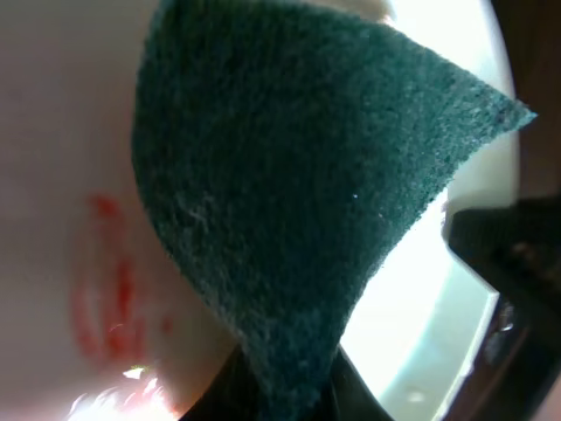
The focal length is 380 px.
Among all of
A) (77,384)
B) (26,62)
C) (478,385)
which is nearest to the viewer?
(26,62)

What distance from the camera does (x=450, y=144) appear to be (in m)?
0.086

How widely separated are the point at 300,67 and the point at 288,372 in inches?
2.61

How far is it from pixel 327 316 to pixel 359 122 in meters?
0.044

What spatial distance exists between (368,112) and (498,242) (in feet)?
0.214

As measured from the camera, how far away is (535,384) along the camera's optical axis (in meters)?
0.192

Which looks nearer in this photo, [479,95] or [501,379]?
[479,95]

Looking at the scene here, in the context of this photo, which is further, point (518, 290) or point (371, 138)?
point (518, 290)

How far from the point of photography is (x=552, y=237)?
0.105 meters

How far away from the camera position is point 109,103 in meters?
0.084

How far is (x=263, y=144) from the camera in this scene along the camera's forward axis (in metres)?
0.087

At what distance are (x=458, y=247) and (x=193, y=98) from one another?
0.323ft

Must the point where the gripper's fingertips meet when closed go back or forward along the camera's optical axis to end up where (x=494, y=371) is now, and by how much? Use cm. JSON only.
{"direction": "forward", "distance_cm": 9.0}

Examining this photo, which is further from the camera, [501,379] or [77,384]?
[501,379]

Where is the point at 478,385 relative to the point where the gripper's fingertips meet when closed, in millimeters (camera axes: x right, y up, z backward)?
(96, -52, -88)

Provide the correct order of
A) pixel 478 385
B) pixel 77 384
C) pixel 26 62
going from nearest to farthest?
pixel 26 62 < pixel 77 384 < pixel 478 385

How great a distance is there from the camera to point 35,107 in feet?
0.255

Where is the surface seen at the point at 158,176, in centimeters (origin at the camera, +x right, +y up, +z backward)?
(-2.8, 0.8, -8.8)

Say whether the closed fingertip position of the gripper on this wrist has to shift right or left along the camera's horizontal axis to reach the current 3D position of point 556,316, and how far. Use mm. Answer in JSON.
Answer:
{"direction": "right", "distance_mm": 75}

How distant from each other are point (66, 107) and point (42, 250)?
0.099ft

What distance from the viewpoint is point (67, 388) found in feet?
0.315

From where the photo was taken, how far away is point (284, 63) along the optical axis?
8.8cm

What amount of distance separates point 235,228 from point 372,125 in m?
0.039

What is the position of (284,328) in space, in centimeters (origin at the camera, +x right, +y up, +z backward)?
(0.1, -2.4, -7.7)

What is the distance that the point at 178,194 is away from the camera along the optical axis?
0.286ft

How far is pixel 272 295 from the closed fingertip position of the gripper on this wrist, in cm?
2.2

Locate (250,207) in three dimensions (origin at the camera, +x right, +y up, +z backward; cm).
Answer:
(-0.7, 0.1, -8.7)
